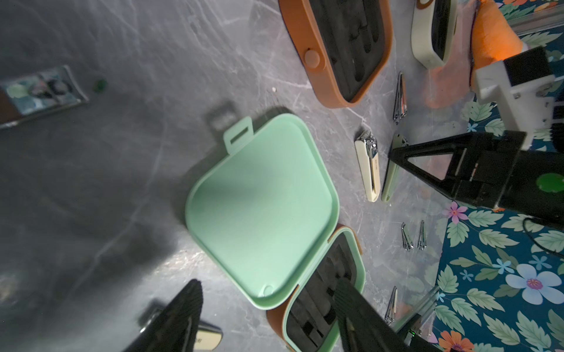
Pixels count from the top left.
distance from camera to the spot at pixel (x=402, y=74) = 25.2 centimeters
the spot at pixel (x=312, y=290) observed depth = 18.0 centimeters
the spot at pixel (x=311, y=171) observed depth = 17.1 centimeters
